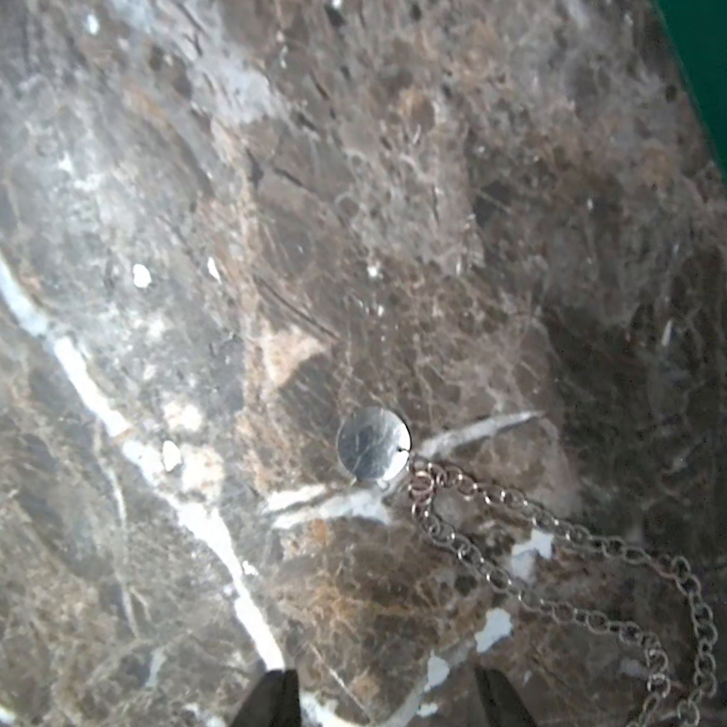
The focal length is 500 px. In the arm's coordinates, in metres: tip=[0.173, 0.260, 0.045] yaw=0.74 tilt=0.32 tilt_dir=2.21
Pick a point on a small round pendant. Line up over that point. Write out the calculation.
Small round pendant: pixel (375, 443)
Spot straight below the gripper: (374, 585)
Offset right in the picture ≈ 0.000 m
Offset up in the picture ≈ 0.037 m
Picture right, in the arm's axes = (cos(yaw), sin(yaw)) = (cos(0.74), sin(0.74)) = (0.738, 0.674)
Picture up, in the arm's axes = (-sin(yaw), cos(yaw)) = (-0.674, 0.738)
Move = offset right × picture right + offset up × picture up = 0.000 × (0.738, 0.674) + 0.037 × (-0.674, 0.738) = (-0.025, 0.027) m
New position = tip + move = (0.173, 0.260) + (-0.025, 0.027) = (0.148, 0.287) m
Distance to move = √((-0.025)² + 0.027²) = 0.037 m
Already lined up (within 0.02 m)? 0.037 ≥ 0.02, so no
